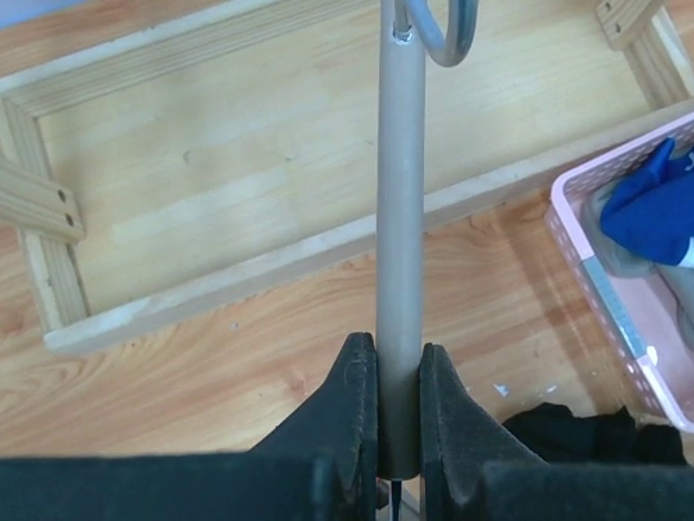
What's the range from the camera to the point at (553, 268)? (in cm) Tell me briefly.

The distance from the camera to the point at (553, 268) is 51.0 centimetres.

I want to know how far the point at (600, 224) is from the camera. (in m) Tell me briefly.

The point at (600, 224) appears at a camera distance of 0.474 metres.

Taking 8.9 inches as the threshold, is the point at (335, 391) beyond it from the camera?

No

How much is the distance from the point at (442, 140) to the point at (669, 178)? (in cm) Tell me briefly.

distance from the point at (442, 140) to the point at (669, 178) is roughly 19.4 centimetres

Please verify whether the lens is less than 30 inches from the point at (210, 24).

Yes

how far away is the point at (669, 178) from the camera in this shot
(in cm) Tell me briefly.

Looking through the camera, the point at (669, 178) is about 47.1 centimetres away.

